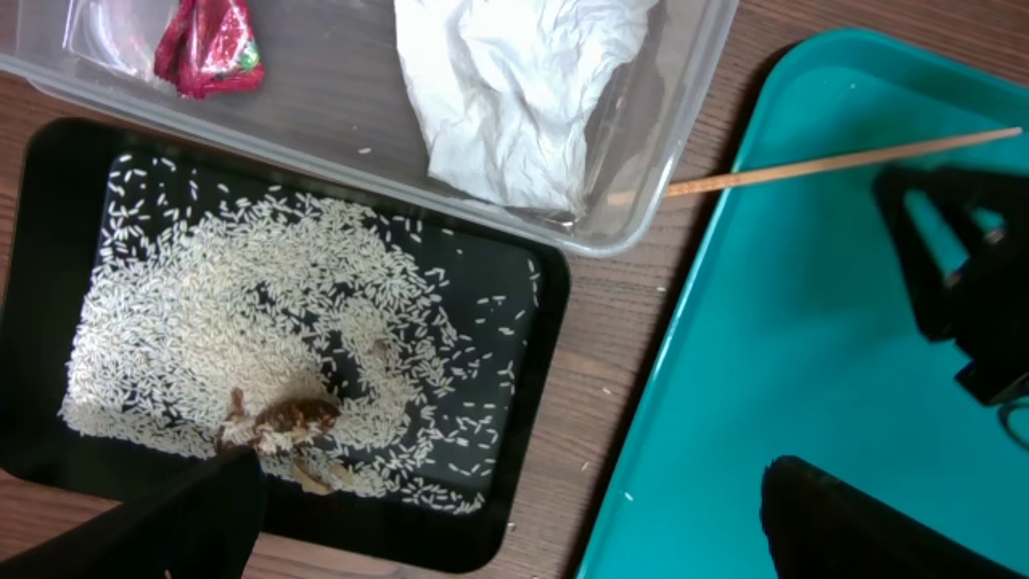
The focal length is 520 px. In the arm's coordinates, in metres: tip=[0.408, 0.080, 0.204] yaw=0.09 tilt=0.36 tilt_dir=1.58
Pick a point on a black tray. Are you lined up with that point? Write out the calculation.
Black tray: pixel (380, 528)
Spot straight below the gripper: (503, 315)
Offset right in the picture ≈ -0.074 m
Offset up in the picture ≈ -0.131 m
Picture right, in the arm's axes = (cos(yaw), sin(yaw)) = (cos(0.09), sin(0.09)) = (0.996, 0.090)
Picture up, in the arm's axes = (-sin(yaw), cos(yaw)) = (-0.090, 0.996)
Move = offset right × picture right + offset up × picture up = -0.074 × (0.996, 0.090) + (-0.131) × (-0.090, 0.996) = (-0.062, -0.137) m
Goal = tip + move = (0.408, 0.080) + (-0.062, -0.137) = (0.346, -0.057) m
Distance to move = √((-0.062)² + (-0.137)²) = 0.150 m
Lined up (within 0.02 m)? 0.150 ≥ 0.02, so no
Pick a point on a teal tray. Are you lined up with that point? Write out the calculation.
Teal tray: pixel (801, 372)
Spot straight below the gripper: (503, 315)
Offset right in the picture ≈ 0.179 m
Offset up in the picture ≈ -0.034 m
Picture right, in the arm's axes = (cos(yaw), sin(yaw)) = (cos(0.09), sin(0.09)) = (0.996, 0.090)
Picture up, in the arm's axes = (-sin(yaw), cos(yaw)) = (-0.090, 0.996)
Move = offset right × picture right + offset up × picture up = 0.179 × (0.996, 0.090) + (-0.034) × (-0.090, 0.996) = (0.181, -0.018) m
Goal = tip + move = (0.408, 0.080) + (0.181, -0.018) = (0.589, 0.062) m
Distance to move = √(0.181² + (-0.018)²) = 0.182 m
Lined up (within 0.02 m)? 0.182 ≥ 0.02, so no
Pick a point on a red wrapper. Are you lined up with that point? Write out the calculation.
Red wrapper: pixel (209, 58)
Spot straight below the gripper: (503, 315)
Offset right in the picture ≈ -0.149 m
Offset up in the picture ≈ 0.133 m
Picture right, in the arm's axes = (cos(yaw), sin(yaw)) = (cos(0.09), sin(0.09)) = (0.996, 0.090)
Picture up, in the arm's axes = (-sin(yaw), cos(yaw)) = (-0.090, 0.996)
Move = offset right × picture right + offset up × picture up = -0.149 × (0.996, 0.090) + 0.133 × (-0.090, 0.996) = (-0.160, 0.119) m
Goal = tip + move = (0.408, 0.080) + (-0.160, 0.119) = (0.248, 0.199) m
Distance to move = √((-0.160)² + 0.119²) = 0.199 m
Lined up (within 0.02 m)? 0.199 ≥ 0.02, so no
